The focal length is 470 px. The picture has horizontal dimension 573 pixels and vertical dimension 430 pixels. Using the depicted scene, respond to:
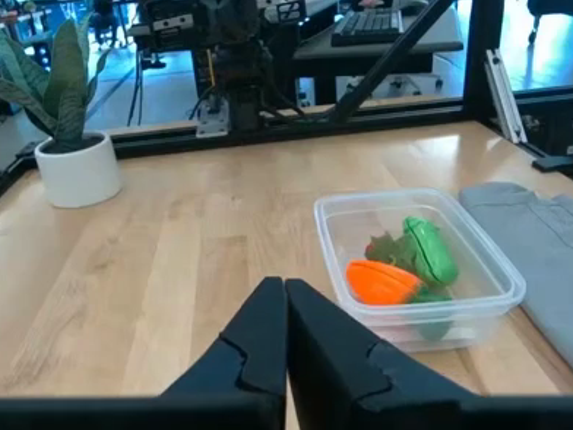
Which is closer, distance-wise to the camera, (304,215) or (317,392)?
(317,392)

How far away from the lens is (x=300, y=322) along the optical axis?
0.085m

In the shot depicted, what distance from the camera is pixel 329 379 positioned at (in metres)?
0.070

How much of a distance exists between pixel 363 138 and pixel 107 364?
521 mm

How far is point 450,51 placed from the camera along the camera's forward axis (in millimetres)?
1002

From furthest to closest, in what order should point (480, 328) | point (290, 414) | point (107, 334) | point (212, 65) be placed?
point (212, 65) → point (107, 334) → point (480, 328) → point (290, 414)

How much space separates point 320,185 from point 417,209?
0.181 metres

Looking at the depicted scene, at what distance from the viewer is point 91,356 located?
352 millimetres

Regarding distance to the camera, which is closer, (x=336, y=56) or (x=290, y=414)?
(x=290, y=414)

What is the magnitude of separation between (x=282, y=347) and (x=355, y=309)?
0.787 ft

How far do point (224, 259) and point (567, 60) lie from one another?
12.392 ft

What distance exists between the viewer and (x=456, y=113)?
0.768 m

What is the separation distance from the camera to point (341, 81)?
43.75 inches

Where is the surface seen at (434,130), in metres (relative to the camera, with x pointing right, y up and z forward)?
(0.224, 0.128, 0.745)

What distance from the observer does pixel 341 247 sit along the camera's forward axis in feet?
1.492

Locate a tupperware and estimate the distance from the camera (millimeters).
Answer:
(417, 266), 388 millimeters

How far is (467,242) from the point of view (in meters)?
0.380

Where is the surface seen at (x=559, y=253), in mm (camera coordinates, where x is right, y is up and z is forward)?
(225, -32, 411)
